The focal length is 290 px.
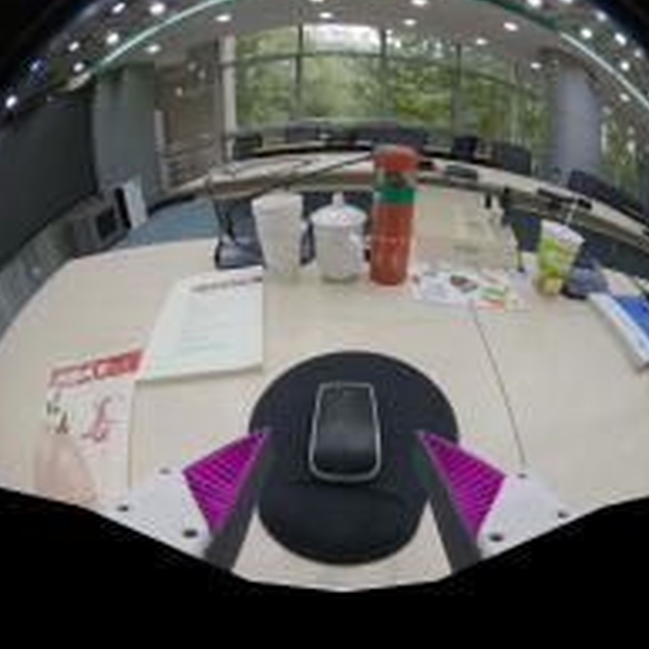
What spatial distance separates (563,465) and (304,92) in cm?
529.2

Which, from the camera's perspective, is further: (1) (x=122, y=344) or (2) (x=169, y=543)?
(1) (x=122, y=344)

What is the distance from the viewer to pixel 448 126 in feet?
12.682

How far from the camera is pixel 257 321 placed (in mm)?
409

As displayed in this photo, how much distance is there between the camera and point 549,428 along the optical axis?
243 mm

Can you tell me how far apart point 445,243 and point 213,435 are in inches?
19.82

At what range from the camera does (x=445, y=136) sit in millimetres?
3994

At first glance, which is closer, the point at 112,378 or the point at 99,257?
the point at 112,378

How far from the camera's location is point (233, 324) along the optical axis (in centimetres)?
40.6

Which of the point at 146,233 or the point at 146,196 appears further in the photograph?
the point at 146,196

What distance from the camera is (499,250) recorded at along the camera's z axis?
0.502 m

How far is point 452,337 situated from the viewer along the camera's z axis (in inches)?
14.78

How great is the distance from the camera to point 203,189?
5.131 ft

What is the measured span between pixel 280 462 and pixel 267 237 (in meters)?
0.336

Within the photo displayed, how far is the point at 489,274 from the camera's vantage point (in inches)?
20.01

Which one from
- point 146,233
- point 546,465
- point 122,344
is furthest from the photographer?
point 146,233

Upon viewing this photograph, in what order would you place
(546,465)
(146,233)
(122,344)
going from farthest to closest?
(146,233)
(122,344)
(546,465)

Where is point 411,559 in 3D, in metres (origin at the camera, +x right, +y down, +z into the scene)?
(0.066, 0.190, 0.170)

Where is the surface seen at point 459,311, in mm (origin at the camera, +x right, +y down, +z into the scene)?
(207, -21, 422)

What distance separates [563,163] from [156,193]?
6217 mm

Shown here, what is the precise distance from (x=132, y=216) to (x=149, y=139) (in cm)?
157.1

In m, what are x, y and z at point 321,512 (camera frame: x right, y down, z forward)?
(-0.005, 0.153, 0.204)

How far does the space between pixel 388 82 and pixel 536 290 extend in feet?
16.340
